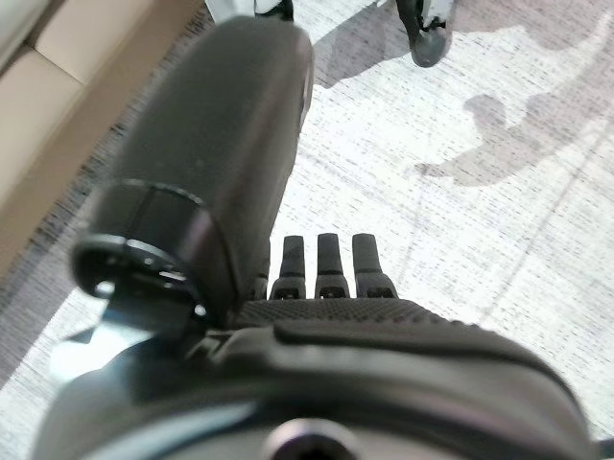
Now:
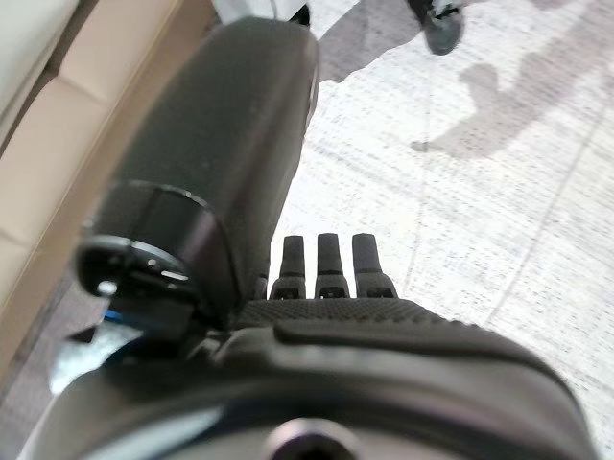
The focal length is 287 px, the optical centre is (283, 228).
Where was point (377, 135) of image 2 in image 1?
[357, 140]
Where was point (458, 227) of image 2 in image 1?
[429, 237]
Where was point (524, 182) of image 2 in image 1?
[497, 198]
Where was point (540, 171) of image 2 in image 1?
[514, 188]
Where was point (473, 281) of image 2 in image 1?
[442, 292]
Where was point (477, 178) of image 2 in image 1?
[451, 190]
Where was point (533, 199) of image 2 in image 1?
[506, 215]
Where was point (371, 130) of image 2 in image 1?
[351, 135]
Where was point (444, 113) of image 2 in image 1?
[423, 124]
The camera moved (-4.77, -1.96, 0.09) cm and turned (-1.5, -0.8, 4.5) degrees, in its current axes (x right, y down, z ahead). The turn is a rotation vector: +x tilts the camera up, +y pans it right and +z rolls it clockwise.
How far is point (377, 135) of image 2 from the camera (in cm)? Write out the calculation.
Same point in image 1: (357, 140)
Lens distortion: small
Without the rotation = (357, 140) rotated by (1.5, 0.8, -4.5) degrees = (354, 126)
Disparity in x = 354 − 377 = -23 px
Pixels from centre = 354 − 283 = 71 px
Depth = (focal length × move right − pixels from centre × move ahead) ÷ disparity = (287 × (-4.77) − 71 × 0.09) ÷ (-23) = (-1368.99 − 6.39) ÷ (-23) = -1375.38 ÷ (-23) = 59.8 cm
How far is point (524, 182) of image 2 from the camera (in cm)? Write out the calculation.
Same point in image 1: (497, 198)
Lens distortion: small
Without the rotation = (497, 198) rotated by (1.5, 0.8, -4.5) degrees = (501, 173)
Disparity in x = 501 − 524 = -23 px
Pixels from centre = 501 − 283 = 218 px
Depth = (focal length × move right − pixels from centre × move ahead) ÷ disparity = (287 × (-4.77) − 218 × 0.09) ÷ (-23) = (-1368.99 − 19.62) ÷ (-23) = -1388.61 ÷ (-23) = 60.4 cm
